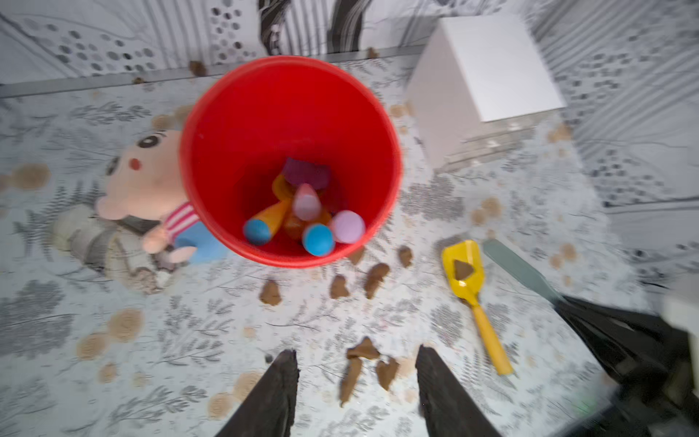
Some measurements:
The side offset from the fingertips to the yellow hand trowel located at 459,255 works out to 0.187 m to the right.
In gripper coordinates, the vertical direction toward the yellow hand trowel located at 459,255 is down.
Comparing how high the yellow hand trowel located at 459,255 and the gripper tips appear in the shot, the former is higher.
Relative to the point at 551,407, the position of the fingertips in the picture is higher.
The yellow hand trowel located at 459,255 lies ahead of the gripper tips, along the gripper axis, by 0.296 m.
